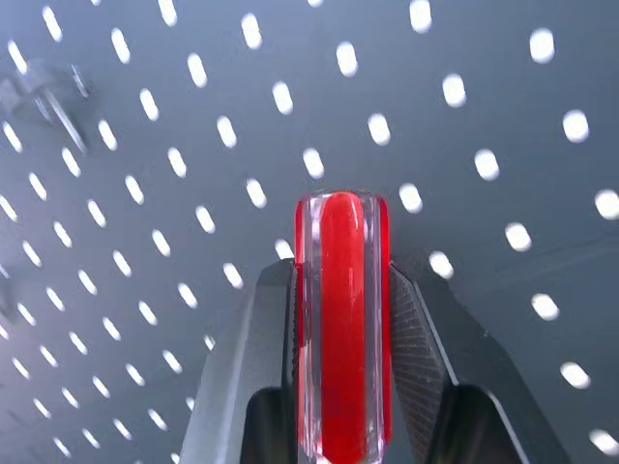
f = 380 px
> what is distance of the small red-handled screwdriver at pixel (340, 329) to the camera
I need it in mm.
Approximately 85mm
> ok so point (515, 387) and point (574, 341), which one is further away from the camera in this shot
Point (574, 341)
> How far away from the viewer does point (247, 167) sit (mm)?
Approximately 138mm
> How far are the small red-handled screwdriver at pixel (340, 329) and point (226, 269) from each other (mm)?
Approximately 75mm
